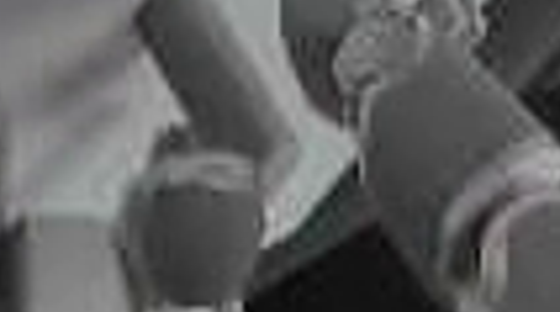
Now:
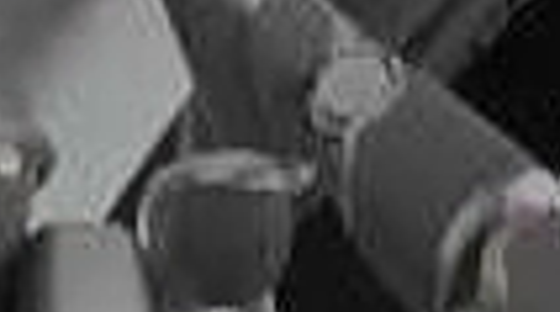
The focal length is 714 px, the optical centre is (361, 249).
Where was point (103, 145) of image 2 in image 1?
out of view
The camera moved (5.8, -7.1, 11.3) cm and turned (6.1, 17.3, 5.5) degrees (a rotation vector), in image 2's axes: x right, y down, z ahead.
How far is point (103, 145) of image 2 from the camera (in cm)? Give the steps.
Match in image 1: out of view, so can't triangulate
Depth by eye ~ 20.8 cm
